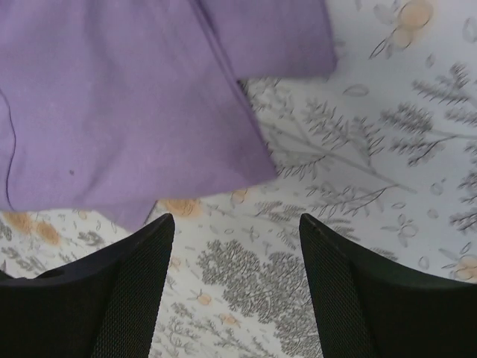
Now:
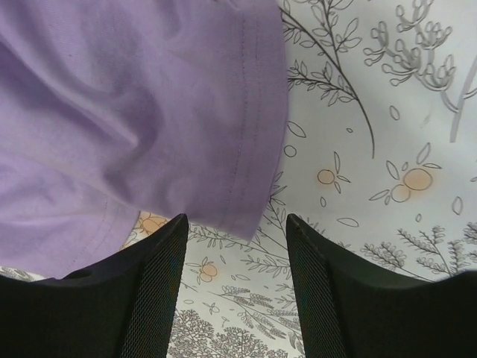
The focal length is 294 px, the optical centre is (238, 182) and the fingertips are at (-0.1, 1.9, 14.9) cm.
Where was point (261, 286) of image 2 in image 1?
[291, 193]
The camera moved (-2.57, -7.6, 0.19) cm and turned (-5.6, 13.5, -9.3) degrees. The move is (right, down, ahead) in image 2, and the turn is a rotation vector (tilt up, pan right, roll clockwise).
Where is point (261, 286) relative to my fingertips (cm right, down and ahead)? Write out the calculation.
Match in image 1: (291, 193)
Lens distortion: small
With the camera's turn undone = (291, 193) rotated by (5.6, -13.5, 9.3) degrees = (221, 167)
Disparity in y = 167 - 286 = -119 px
Pixels from centre = 167 - 182 = -15 px
Depth = (focal length · move down - pixels from centre · move ahead) / disparity = (294 · (-7.6) - (-15) · 0.19) / (-119) = (-2234.4 - (-2.85)) / (-119) = -2231.55 / (-119) = 18.8 cm
Right of the camera = (x - centre x) · depth / focal length = (261 - 238) · 18.8 / 294 = 1.5 cm
Down from the camera = (y - centre y) · depth / focal length = (286 - 182) · 18.8 / 294 = 6.7 cm
From the fingertips = (right, down, depth) - fingertips = (1.5, 6.7, 18.8) - (-0.1, 1.9, 14.9) = (1.6, 4.8, 3.9) cm
Between the fingers? no
